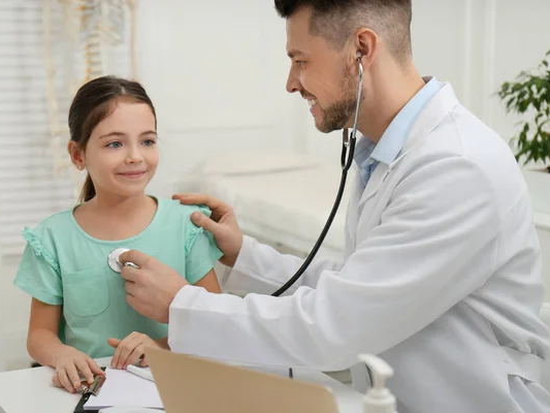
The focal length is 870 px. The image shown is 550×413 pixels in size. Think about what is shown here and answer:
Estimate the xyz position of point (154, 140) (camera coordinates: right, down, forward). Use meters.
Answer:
(-0.23, -0.13, 1.65)

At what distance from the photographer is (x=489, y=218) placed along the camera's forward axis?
123 centimetres

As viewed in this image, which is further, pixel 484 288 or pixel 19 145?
pixel 19 145

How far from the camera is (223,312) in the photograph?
1.28 meters

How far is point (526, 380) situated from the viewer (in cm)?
132

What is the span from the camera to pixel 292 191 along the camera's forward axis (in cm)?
303

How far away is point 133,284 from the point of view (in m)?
1.41

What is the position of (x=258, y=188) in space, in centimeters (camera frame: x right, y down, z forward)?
(-6, -6, 311)

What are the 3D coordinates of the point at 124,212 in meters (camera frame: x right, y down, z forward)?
(-0.29, 0.01, 1.64)

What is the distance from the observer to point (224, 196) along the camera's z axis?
3144mm

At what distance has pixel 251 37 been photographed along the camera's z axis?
10.8ft

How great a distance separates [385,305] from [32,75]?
2.18 m

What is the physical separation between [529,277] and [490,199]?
164 mm

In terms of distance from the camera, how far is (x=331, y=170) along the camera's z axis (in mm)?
3281

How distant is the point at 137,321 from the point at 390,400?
88 cm

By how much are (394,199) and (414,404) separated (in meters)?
0.31

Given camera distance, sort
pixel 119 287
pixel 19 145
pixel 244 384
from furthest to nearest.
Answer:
pixel 19 145 > pixel 119 287 > pixel 244 384

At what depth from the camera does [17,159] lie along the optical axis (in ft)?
10.1

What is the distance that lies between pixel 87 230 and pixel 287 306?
517 millimetres

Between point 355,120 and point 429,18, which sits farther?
point 429,18

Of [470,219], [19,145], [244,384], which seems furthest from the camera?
[19,145]

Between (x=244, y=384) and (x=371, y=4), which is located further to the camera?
(x=371, y=4)

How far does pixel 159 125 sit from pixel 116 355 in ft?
6.32
